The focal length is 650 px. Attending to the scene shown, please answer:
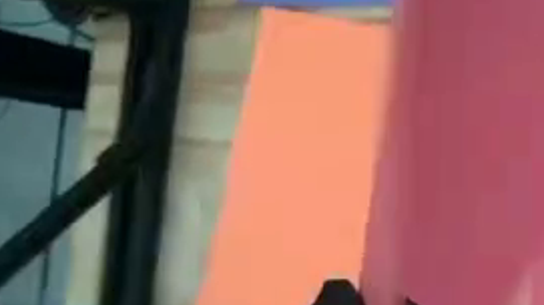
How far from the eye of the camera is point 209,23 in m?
0.583

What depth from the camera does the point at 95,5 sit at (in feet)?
1.897

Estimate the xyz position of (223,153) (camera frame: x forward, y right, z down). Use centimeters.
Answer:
(54.5, -3.9, 0.2)

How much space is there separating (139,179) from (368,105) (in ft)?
0.861

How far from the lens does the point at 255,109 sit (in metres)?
0.519

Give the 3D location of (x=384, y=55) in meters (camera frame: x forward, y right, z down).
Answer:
(0.420, 0.073, -0.062)

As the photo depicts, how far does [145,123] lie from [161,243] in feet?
0.367

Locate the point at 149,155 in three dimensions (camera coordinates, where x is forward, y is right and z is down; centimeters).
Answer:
(60.1, -11.0, 0.4)

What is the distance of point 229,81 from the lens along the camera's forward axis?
1.804 feet

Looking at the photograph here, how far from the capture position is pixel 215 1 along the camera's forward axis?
57.8 cm

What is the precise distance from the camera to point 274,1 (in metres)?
0.515

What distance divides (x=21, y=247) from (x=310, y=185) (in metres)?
0.249

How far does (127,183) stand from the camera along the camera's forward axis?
61.1cm

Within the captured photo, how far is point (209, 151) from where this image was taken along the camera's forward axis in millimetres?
560

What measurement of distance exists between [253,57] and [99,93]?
222mm

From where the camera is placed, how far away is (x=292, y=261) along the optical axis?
0.466 metres
